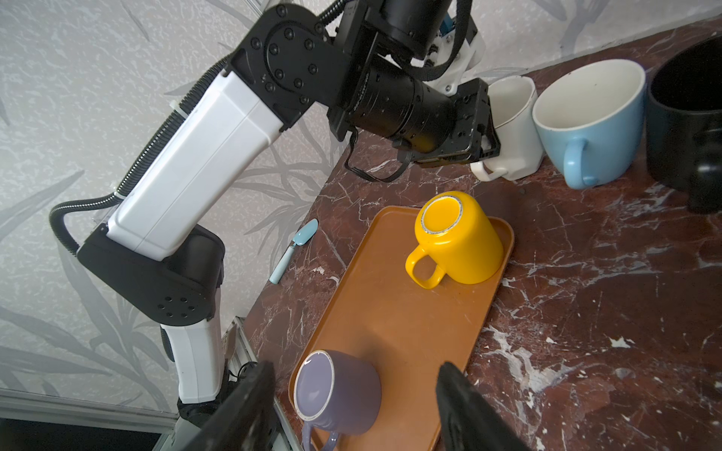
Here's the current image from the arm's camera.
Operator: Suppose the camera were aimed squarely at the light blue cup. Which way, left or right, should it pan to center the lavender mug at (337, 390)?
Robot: Left
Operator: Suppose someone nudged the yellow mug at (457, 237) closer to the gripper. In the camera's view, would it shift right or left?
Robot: Left
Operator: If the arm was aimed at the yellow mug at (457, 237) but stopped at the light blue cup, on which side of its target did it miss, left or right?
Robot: Right
